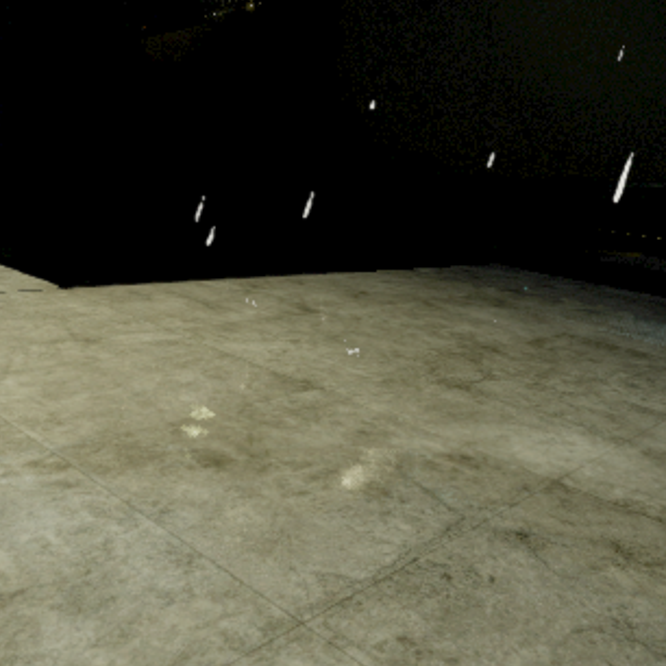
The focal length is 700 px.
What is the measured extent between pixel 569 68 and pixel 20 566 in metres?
7.92

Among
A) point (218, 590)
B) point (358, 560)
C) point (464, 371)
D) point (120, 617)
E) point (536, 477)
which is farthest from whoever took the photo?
point (464, 371)

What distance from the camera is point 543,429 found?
296 cm

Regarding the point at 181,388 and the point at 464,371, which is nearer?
the point at 181,388

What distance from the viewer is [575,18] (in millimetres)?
7858

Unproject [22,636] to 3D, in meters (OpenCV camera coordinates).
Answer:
(-0.65, 0.65, 1.48)

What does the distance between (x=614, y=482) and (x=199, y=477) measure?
1.49 m

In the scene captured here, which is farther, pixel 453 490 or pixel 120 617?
pixel 453 490

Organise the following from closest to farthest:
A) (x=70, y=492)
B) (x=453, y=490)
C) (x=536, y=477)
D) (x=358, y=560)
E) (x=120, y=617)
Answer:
(x=120, y=617) → (x=358, y=560) → (x=70, y=492) → (x=453, y=490) → (x=536, y=477)

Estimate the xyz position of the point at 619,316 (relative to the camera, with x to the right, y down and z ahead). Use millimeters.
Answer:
(2506, -120, 5902)

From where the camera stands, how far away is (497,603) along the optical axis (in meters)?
1.67

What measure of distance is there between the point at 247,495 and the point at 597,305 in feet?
16.6

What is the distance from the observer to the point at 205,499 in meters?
2.13

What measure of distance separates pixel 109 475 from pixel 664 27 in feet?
24.1

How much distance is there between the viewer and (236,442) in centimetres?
258

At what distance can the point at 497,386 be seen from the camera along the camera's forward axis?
3.55 m

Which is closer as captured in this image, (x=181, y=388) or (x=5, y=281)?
(x=181, y=388)

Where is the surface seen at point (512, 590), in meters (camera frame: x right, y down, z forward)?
(0.47, 0.68, 1.73)

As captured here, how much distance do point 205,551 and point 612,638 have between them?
1.06 metres

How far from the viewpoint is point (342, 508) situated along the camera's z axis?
213 centimetres

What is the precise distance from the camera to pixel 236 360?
11.9 feet

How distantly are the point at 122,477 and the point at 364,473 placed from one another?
0.79 m

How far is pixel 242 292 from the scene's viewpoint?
543cm
